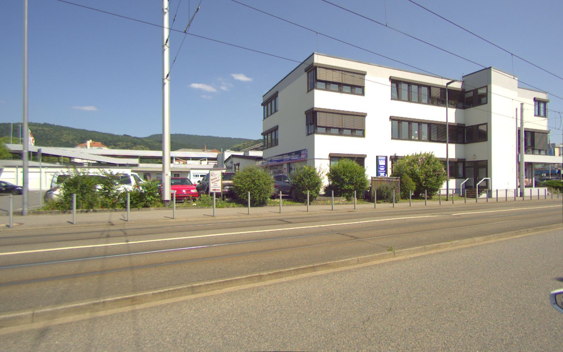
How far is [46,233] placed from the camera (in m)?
7.23

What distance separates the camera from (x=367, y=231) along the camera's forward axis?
763 cm

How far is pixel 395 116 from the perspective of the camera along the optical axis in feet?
85.5

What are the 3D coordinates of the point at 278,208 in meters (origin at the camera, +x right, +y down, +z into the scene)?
(-0.24, 1.28, 12.57)

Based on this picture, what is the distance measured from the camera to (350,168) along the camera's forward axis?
64.6 feet

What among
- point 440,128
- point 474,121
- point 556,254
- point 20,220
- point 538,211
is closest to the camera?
point 556,254

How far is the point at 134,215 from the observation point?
10.5m

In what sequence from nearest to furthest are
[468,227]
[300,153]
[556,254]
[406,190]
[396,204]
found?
[556,254] < [468,227] < [396,204] < [406,190] < [300,153]

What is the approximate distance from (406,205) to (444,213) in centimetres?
425

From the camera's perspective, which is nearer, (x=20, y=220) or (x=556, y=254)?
(x=556, y=254)

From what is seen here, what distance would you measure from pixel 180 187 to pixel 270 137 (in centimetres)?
1851

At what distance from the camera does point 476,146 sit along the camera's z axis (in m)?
28.4

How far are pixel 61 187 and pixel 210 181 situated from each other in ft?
19.6

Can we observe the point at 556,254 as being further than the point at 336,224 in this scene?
No

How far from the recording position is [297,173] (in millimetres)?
16857

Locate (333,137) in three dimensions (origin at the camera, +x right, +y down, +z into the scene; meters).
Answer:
(4.12, -3.24, 23.71)

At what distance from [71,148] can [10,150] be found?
1042 cm

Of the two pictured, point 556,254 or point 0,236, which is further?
point 0,236

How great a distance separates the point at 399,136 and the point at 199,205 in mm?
20078

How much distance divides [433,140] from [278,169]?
55.8ft

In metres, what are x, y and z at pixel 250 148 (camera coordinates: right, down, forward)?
(-7.84, -6.72, 68.19)

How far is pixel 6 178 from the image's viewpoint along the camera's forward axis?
38.2m

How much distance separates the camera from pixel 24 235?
6.92 m
